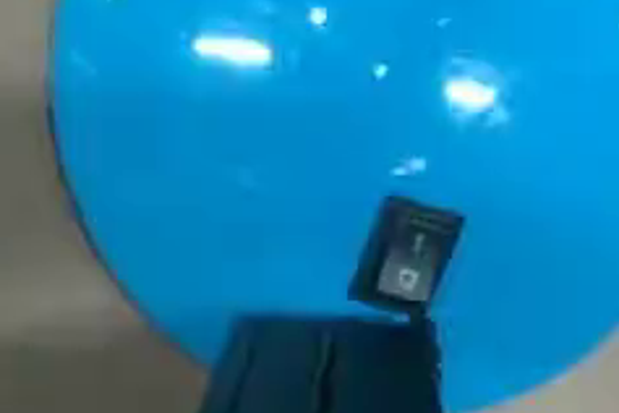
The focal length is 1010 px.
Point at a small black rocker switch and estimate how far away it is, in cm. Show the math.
Location: (406, 260)
Edges: (388, 306), (426, 206)
Span in the image = √((426 − 388)² + (306 − 206)²) = 107 px
Actual span ≈ 1.8 cm
Distance from the camera = focal length × actual span ÷ span in the image = 1010 × 1.8 ÷ 107 = 17.0 cm
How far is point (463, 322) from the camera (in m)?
0.202
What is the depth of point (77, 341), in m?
0.188
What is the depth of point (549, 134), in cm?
21.1
